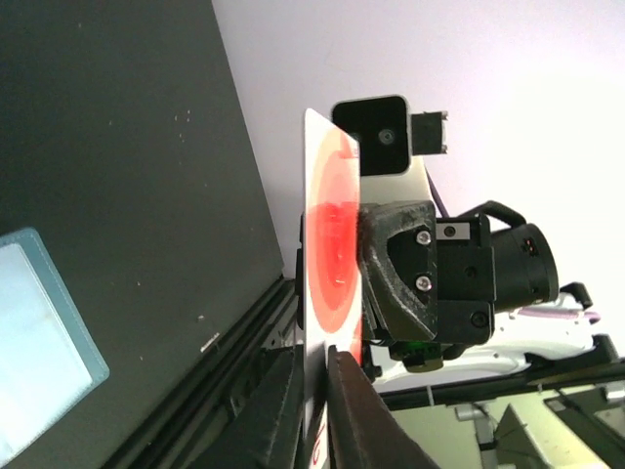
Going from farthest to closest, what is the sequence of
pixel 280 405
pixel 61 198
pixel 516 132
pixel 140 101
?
pixel 516 132, pixel 140 101, pixel 61 198, pixel 280 405

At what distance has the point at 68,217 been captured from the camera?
0.266 m

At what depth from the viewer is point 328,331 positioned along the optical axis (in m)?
0.100

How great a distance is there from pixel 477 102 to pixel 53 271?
0.691m

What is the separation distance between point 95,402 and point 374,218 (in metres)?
0.239

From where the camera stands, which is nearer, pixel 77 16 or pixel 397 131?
pixel 397 131

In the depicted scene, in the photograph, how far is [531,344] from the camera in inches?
15.65

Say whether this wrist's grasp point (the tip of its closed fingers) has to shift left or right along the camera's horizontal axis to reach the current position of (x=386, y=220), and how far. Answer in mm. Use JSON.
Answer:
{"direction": "right", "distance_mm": 24}

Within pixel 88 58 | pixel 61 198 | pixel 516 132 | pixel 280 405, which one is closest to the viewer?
pixel 280 405

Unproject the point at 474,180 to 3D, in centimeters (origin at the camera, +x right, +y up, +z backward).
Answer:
(29.6, 10.6, -70.6)

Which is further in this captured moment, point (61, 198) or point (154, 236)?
point (154, 236)

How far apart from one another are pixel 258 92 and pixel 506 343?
1.995 ft

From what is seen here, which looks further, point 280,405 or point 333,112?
point 333,112

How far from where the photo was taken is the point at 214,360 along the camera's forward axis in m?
0.414

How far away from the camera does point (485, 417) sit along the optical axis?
76.6cm

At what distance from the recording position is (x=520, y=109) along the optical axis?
67.3 centimetres

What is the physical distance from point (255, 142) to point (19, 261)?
59.4cm

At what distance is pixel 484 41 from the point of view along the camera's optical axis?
2.177 ft

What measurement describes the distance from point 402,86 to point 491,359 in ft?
1.608

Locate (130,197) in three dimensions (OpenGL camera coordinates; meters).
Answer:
(-0.160, 0.035, -0.335)

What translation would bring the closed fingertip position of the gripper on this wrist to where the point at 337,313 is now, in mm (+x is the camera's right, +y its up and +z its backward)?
(6, 12, -11)

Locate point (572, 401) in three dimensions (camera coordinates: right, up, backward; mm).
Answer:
(538, -339, -788)

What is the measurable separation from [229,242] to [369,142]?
13.39 inches

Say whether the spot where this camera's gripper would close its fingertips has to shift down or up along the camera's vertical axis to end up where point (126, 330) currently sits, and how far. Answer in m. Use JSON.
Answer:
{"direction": "down", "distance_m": 0.039}

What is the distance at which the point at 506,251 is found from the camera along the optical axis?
0.817 ft

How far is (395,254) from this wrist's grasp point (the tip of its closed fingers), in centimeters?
9.2

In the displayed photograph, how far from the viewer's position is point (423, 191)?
0.693 feet
